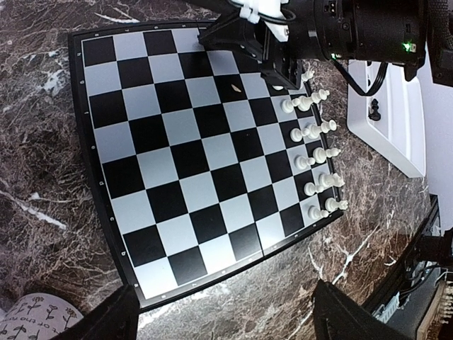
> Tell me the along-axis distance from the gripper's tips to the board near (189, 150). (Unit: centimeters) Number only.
15.0
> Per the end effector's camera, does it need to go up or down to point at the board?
up
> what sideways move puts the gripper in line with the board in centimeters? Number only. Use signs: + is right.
-3.2
